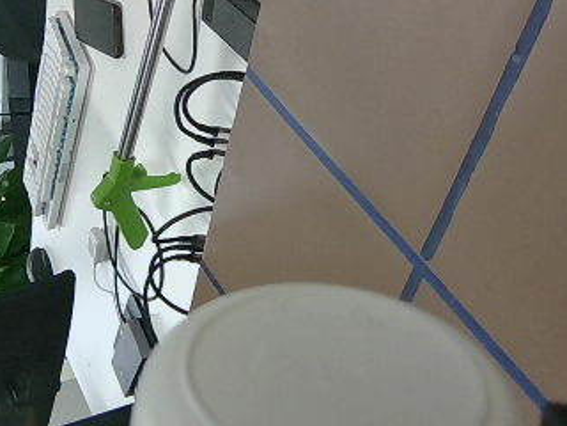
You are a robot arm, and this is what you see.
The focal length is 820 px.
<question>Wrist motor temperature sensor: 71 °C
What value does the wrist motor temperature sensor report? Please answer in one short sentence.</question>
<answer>The wrist motor temperature sensor reports 71 °C.</answer>
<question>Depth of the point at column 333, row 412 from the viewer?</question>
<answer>11.2 cm</answer>
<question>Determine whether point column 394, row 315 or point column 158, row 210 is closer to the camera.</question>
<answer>Point column 394, row 315</answer>
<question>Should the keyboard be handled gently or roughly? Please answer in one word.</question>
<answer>Gently</answer>
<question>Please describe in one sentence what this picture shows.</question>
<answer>The picture shows a brown surface marked with crossing strips of blue tape beside a white desk holding black cables, a keyboard and a metal rod with a bright green fitting, with a pale rounded object in the foreground.</answer>
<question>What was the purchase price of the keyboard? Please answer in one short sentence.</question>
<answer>The purchase price cannot be determined from the photograph.</answer>
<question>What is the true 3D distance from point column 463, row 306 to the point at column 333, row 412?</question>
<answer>44.8 cm</answer>
